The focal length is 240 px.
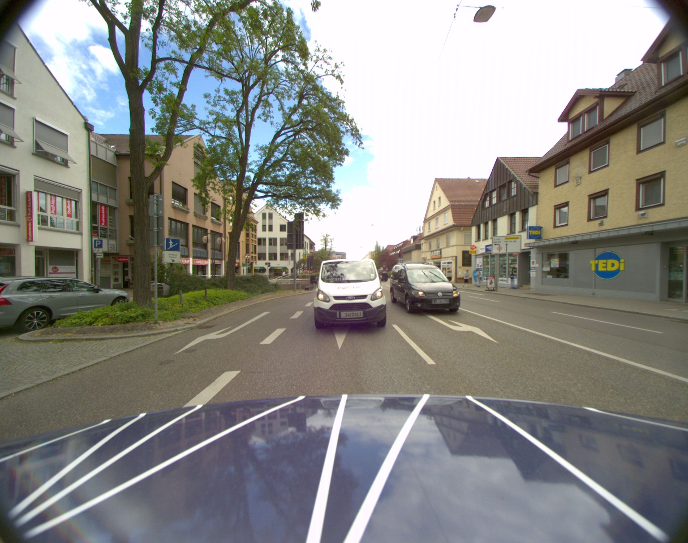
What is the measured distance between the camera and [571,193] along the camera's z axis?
1484 centimetres

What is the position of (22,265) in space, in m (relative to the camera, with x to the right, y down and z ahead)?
(-17.81, -0.51, 13.35)

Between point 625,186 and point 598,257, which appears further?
point 598,257

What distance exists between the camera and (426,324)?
729cm

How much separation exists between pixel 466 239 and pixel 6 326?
113 feet

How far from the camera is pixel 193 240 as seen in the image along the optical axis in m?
24.7

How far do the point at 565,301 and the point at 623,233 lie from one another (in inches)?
151

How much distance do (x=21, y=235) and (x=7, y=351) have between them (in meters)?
12.8

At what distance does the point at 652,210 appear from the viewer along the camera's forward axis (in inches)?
427

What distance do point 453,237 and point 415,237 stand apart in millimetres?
32684

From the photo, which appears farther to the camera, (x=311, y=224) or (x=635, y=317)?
(x=311, y=224)

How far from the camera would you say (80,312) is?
8.60m

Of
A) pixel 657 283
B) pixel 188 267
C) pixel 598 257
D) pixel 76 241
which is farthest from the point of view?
pixel 188 267

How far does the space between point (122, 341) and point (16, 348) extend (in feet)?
8.13

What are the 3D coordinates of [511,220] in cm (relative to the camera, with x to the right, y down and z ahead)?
(1407, -455, 2042)

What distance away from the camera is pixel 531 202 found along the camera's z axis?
17847 mm

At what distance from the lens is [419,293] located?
8850 millimetres

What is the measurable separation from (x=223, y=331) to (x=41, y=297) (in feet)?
19.0

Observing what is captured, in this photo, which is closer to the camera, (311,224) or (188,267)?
(311,224)

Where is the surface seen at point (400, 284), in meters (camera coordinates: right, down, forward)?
(2.27, 0.41, 9.86)

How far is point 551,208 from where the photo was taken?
16.2m

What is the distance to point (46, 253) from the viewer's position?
1650 centimetres

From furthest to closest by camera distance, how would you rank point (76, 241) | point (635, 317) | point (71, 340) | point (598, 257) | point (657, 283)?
1. point (76, 241)
2. point (598, 257)
3. point (657, 283)
4. point (635, 317)
5. point (71, 340)
